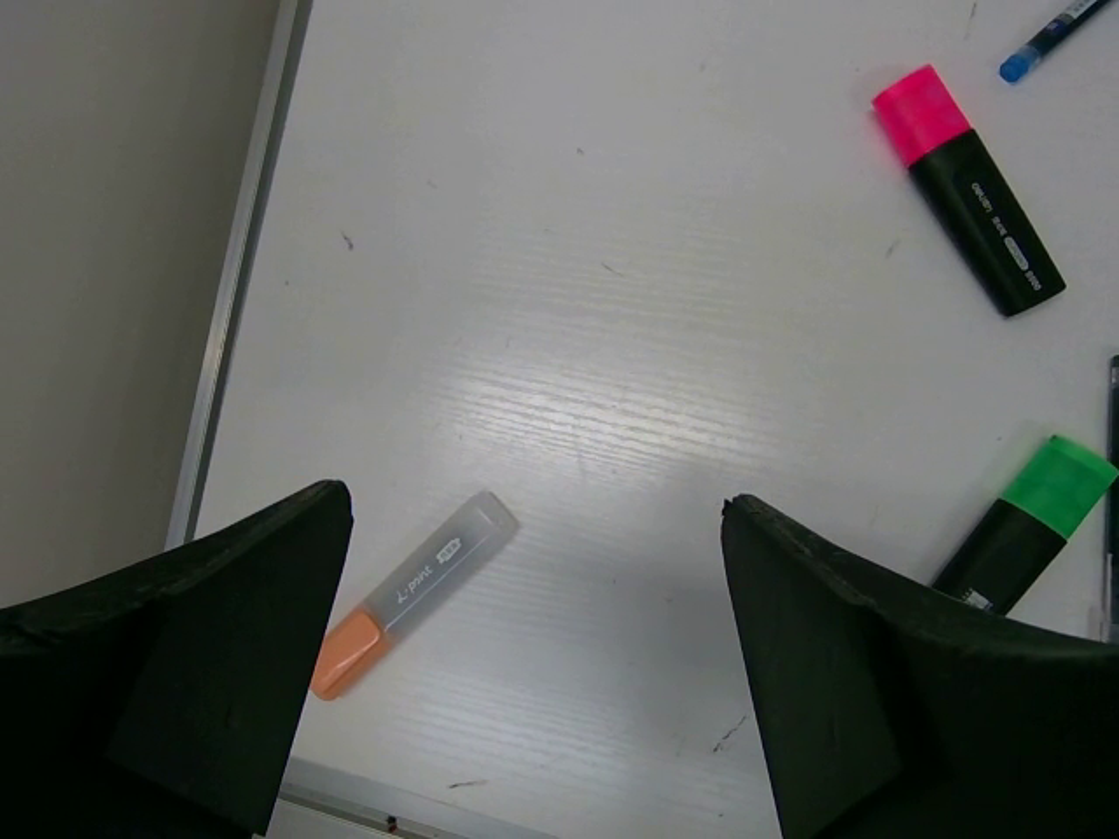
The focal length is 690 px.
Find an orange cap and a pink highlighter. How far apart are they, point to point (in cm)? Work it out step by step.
Orange cap: at (355, 642), depth ≈ 29.3 cm
Pink highlighter: at (946, 158), depth ≈ 26.8 cm
Difference in the image plane ≈ 31.1 cm
Depth difference = 29.3 − 26.8 = 2.5 cm
Total distance = √(difference in the image plane² + depth difference²) = √(31.1² + 2.5²) = 31.2 cm
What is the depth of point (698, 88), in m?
0.301
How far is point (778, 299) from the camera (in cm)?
28.8
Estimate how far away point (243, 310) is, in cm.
33.4
